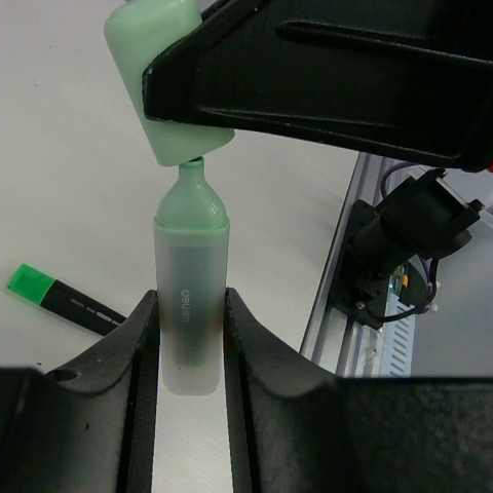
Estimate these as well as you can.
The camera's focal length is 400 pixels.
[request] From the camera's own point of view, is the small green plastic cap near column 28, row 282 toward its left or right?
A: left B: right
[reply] A
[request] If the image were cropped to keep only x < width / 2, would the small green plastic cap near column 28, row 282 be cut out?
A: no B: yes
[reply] A
